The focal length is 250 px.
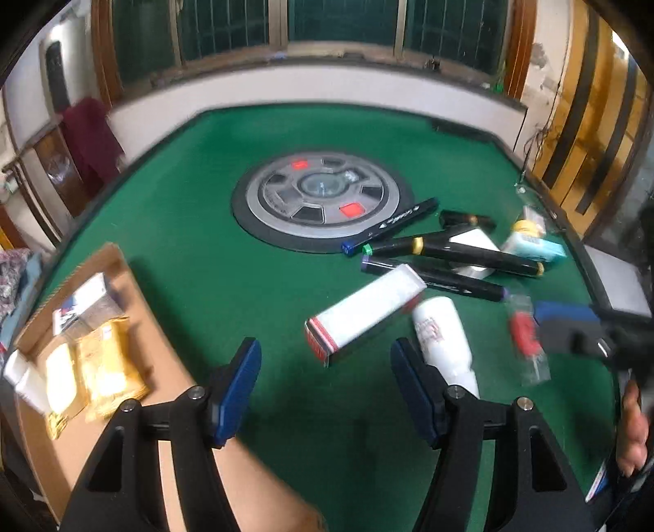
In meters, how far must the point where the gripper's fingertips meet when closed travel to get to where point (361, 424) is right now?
0.074

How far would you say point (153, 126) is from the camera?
45.19 inches

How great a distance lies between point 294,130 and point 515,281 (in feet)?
1.502

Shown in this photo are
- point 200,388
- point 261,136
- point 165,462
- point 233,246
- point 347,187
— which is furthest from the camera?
point 261,136

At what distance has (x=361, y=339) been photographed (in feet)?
0.559

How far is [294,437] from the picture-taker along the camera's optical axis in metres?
0.144

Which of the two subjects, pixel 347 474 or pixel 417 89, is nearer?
pixel 347 474

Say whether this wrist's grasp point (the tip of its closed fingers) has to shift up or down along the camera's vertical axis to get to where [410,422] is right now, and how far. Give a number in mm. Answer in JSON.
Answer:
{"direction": "down", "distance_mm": 69}

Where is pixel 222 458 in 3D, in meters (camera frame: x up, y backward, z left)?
(-0.124, -0.127, 0.071)

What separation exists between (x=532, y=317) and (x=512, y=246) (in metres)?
0.073

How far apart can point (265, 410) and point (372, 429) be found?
0.247 feet

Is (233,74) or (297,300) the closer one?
(297,300)

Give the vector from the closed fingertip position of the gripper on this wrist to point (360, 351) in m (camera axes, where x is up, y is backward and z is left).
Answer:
(-0.023, -0.053, -0.026)

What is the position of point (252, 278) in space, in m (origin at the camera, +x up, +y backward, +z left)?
(-0.003, -0.222, 0.068)

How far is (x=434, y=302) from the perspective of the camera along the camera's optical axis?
0.176 meters

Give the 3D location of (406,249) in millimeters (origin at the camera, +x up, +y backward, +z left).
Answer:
(25, -225, -74)

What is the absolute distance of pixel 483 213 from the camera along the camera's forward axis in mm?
296

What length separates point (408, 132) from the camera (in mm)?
459

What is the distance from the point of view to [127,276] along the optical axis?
0.211 m

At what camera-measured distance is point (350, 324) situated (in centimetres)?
16.6

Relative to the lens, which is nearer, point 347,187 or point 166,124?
point 347,187

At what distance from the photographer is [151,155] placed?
1.357 feet

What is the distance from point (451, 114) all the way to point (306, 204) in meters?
1.259

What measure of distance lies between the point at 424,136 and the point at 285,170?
0.327 m

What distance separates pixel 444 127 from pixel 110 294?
715mm

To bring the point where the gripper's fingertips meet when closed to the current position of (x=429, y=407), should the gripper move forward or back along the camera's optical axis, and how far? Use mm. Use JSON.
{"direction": "back", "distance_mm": 63}

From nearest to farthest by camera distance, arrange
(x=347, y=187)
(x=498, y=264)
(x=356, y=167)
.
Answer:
(x=498, y=264) < (x=347, y=187) < (x=356, y=167)
